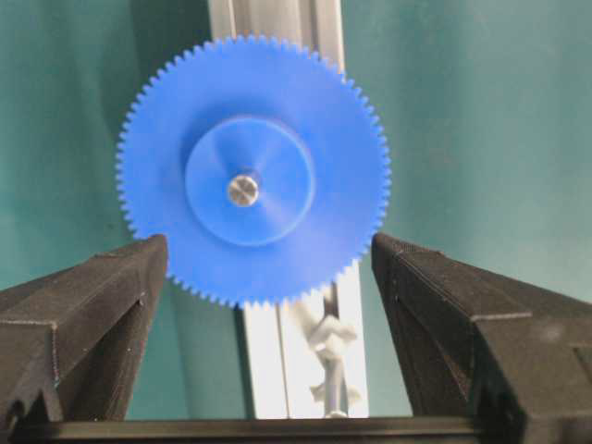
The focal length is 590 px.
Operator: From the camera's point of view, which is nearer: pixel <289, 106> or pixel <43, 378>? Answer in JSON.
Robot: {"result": "pixel <43, 378>"}
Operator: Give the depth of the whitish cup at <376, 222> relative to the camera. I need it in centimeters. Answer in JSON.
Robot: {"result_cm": null}
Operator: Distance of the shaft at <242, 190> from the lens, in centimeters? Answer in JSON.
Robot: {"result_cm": 23.7}
